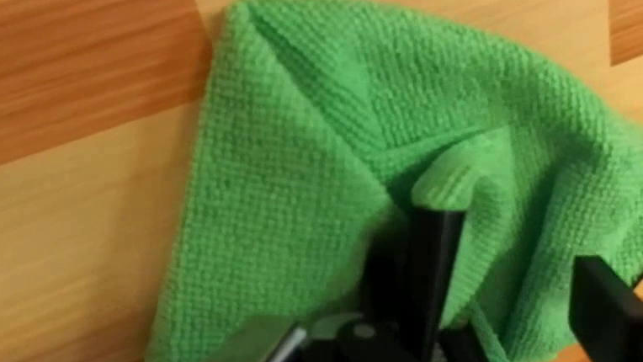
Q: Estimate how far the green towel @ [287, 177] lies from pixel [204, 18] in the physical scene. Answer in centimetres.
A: They're about 4.0 cm apart.
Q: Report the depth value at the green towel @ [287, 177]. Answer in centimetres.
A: Close to 14.5 cm.
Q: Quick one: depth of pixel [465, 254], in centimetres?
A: About 16.1 cm from the camera.
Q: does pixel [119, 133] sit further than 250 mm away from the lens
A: no
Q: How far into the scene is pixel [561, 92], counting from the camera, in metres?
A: Roughly 0.151 m.
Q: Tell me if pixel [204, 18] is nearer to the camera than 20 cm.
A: yes
